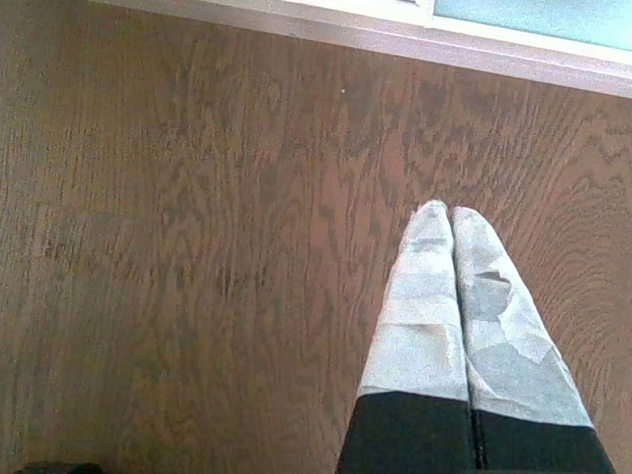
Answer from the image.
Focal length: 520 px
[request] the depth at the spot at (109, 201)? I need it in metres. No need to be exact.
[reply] 0.57 metres.
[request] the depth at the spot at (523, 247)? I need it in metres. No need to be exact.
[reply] 0.51 metres.
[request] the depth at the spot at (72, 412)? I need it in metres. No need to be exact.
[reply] 0.58 metres.
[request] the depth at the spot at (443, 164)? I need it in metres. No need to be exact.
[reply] 0.52 metres.
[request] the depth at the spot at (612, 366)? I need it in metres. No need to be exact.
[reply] 0.50 metres.
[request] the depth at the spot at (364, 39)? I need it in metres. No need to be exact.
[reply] 0.51 metres.
